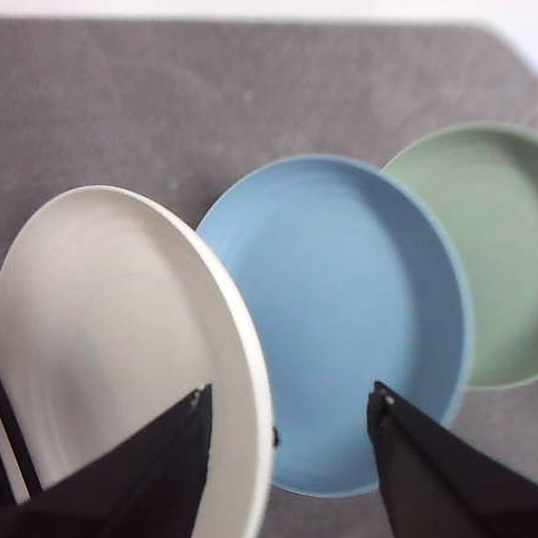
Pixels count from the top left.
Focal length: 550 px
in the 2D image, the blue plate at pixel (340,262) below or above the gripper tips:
Above.
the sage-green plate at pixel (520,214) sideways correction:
173 millimeters right.
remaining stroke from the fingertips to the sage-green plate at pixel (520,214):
298 millimeters.
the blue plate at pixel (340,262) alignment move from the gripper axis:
30 millimeters right / 33 millimeters down.
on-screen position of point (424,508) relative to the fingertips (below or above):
Below.
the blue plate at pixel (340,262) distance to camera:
345 millimeters.
